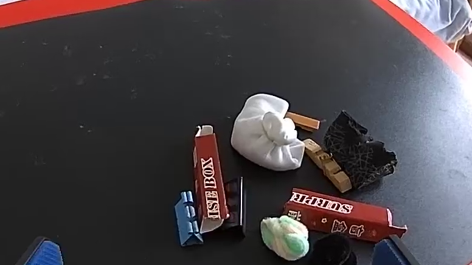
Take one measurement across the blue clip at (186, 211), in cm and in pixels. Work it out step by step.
True size ≈ 3.6 cm
Endpoints: (183, 192), (191, 244)
Size in pixels = sqrt((191 - 183)^2 + (244 - 192)^2) = 53 px
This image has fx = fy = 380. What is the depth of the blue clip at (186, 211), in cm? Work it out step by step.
Depth = focal length * true size / size in pixels = 380 * 3.6 / 53 = 25.8 cm
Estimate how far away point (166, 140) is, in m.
0.308
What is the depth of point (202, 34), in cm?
42.7
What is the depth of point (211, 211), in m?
0.239
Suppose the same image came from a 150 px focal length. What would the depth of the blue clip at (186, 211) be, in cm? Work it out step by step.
Depth = focal length * true size / size in pixels = 150 * 3.6 / 53 = 10.2 cm
